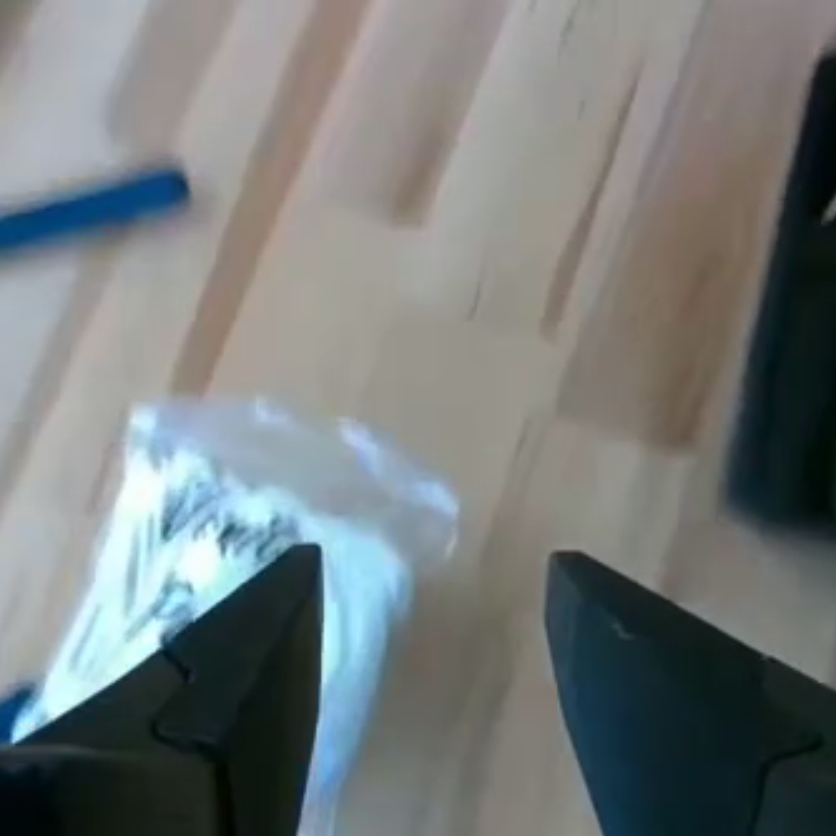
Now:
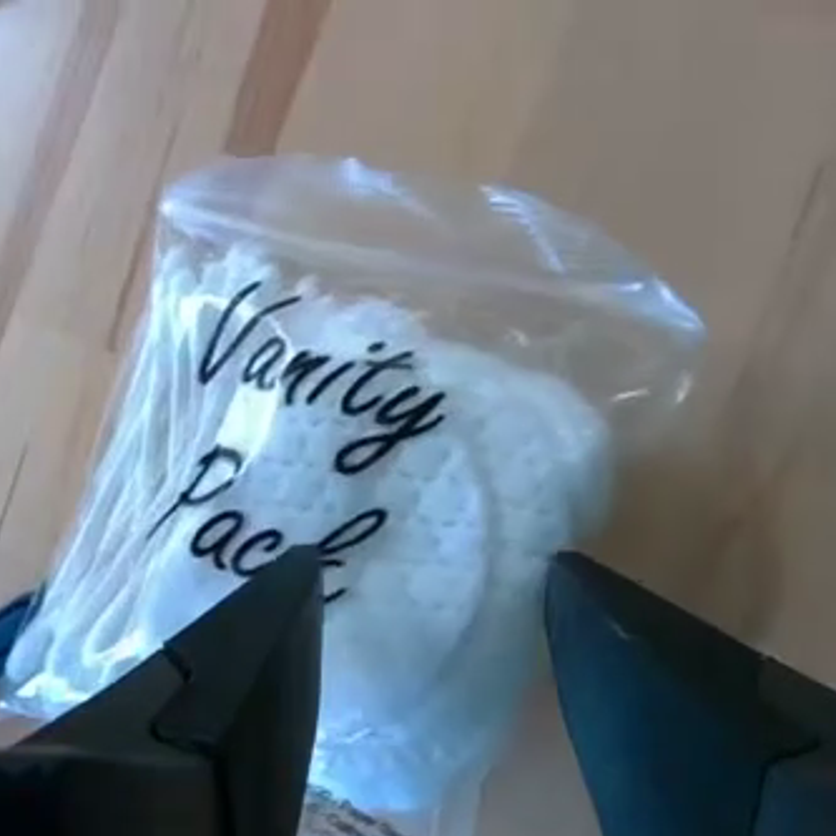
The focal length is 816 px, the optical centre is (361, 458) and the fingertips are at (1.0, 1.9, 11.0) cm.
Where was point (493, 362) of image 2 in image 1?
[343, 529]
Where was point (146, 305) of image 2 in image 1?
[121, 487]
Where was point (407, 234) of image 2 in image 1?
[294, 452]
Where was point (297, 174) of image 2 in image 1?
[222, 409]
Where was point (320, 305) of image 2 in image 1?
[238, 492]
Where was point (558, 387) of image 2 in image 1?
[381, 544]
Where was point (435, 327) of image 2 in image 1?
[308, 509]
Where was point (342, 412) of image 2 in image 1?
[256, 560]
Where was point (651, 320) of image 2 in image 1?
[432, 506]
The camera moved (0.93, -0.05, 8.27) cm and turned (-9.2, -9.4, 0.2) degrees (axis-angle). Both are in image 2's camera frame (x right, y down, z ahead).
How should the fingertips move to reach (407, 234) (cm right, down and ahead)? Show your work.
Match in image 1: (294, 452)
Lens distortion: small
Without the rotation = (294, 452) rotated by (9.2, 9.4, -0.2) degrees = (428, 319)
Disparity in y = 319 − 234 = 85 px
Pixels from centre = 319 − 458 = -139 px
Depth = (focal length × move down − pixels from centre × move ahead) / disparity = (816 × (-0.05) − (-139) × 8.27) / 85 = (-40.8 − (-1149.53)) / 85 = 1108.73 / 85 = 13.0 cm
Right of the camera = (x − centre x) × depth / focal length = (407 − 361) × 13.0 / 816 = 0.7 cm
Down from the camera = (y − centre y) × depth / focal length = (234 − 458) × 13.0 / 816 = -3.6 cm
From the fingertips = (right, down, depth) − fingertips = (0.7, -3.6, 13.0) − (1.0, 1.9, 11.0) = (-0.3, -5.5, 2.0) cm
If I closed now, would that point be between the fingertips? no
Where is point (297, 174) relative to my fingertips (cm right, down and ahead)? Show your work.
Match in image 1: (222, 409)
Lens distortion: small
Without the rotation = (222, 409) rotated by (9.2, 9.4, -0.2) degrees = (355, 277)
Disparity in y = 277 − 174 = 103 px
Pixels from centre = 277 − 458 = -181 px
Depth = (focal length × move down − pixels from centre × move ahead) / disparity = (816 × (-0.05) − (-181) × 8.27) / 103 = (-40.8 − (-1496.87)) / 103 = 1456.07 / 103 = 14.1 cm
Right of the camera = (x − centre x) × depth / focal length = (297 − 361) × 14.1 / 816 = -1.1 cm
Down from the camera = (y − centre y) × depth / focal length = (174 − 458) × 14.1 / 816 = -4.9 cm
From the fingertips = (right, down, depth) − fingertips = (-1.1, -4.9, 14.1) − (1.0, 1.9, 11.0) = (-2.1, -6.8, 3.1) cm
If I closed now, would that point be between the fingertips? no
